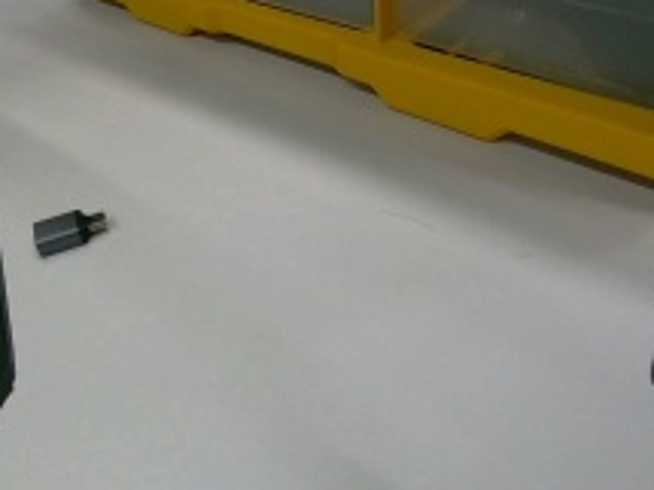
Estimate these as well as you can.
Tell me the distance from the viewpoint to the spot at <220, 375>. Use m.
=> 0.185
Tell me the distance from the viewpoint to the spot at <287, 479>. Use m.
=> 0.161
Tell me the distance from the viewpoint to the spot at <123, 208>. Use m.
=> 0.246
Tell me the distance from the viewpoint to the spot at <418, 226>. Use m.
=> 0.226
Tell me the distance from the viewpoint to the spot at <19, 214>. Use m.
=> 0.248
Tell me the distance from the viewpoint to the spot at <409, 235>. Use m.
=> 0.223
